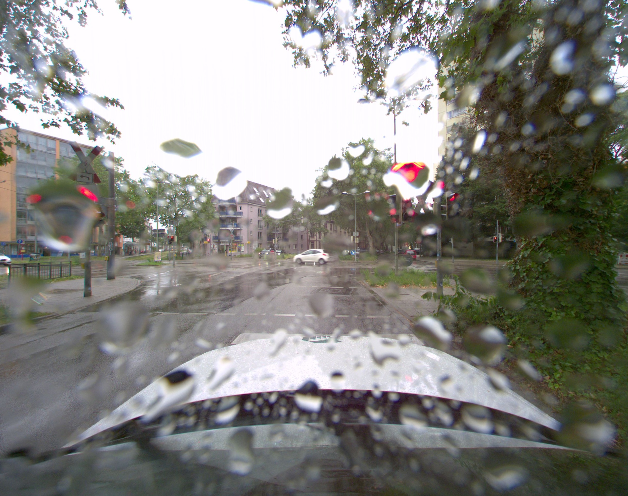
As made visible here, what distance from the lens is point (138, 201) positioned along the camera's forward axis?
30.3 meters

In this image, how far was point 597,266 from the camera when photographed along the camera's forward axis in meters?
20.5

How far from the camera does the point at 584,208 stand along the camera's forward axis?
72.2 feet

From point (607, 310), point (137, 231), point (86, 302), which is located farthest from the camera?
point (137, 231)

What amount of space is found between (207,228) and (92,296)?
107 feet

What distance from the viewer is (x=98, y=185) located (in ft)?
25.3

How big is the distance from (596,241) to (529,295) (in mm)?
36538

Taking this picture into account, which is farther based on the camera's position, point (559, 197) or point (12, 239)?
point (12, 239)

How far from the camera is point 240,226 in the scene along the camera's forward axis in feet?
150

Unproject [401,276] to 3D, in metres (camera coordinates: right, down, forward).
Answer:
(3.85, 1.35, 10.87)

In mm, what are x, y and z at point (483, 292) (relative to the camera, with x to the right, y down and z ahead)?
(3120, 859, 4443)

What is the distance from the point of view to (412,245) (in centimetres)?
711

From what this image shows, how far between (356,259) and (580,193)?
2325cm

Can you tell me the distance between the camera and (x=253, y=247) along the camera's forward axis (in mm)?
54984

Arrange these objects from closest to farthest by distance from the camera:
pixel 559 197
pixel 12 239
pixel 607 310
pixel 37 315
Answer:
pixel 37 315 → pixel 607 310 → pixel 559 197 → pixel 12 239

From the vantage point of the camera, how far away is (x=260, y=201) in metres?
57.3

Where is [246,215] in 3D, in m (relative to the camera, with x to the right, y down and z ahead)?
(-16.37, -6.98, 53.54)

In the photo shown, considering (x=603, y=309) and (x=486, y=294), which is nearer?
(x=486, y=294)

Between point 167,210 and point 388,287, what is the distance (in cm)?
3581

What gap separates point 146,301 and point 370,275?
28.7 feet

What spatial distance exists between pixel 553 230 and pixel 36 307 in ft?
121

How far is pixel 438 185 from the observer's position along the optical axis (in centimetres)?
694

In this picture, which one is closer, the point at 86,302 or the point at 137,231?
the point at 86,302
